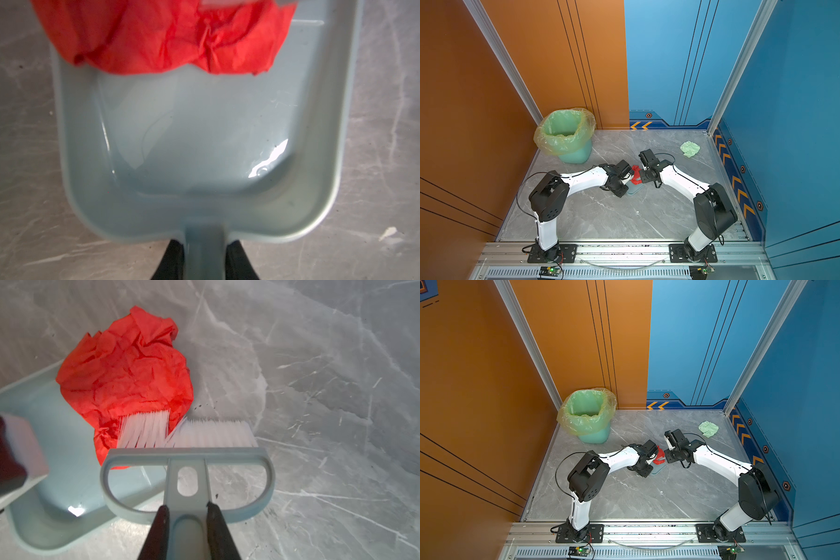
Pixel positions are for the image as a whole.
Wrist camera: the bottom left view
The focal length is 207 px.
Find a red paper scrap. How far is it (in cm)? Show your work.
Location: (130, 372)
Edge pixels: (79, 413), (184, 356)
Size in pixels = √((184 − 79)² + (413 − 356)²) = 119 px
Actual size ≈ 9.3 cm
Distance = focal length × actual size / size in pixels = 207 × 9.3 / 119 = 16.2 cm
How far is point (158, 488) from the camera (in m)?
0.18
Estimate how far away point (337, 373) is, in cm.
18.5
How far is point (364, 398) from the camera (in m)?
0.18
